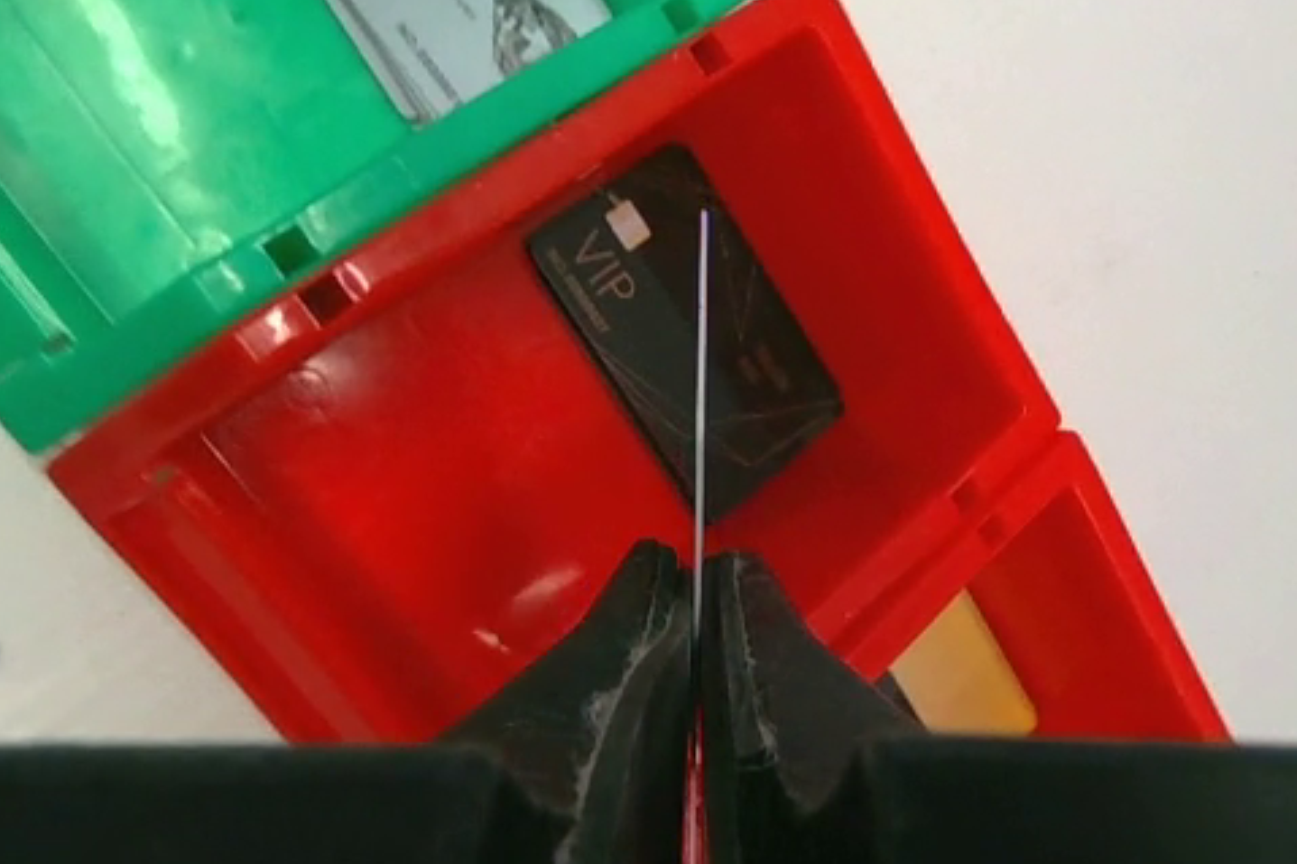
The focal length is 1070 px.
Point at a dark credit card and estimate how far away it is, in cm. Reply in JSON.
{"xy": [616, 255], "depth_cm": 27.8}
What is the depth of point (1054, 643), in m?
0.304
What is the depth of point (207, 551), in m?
0.203
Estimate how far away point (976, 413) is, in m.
0.254
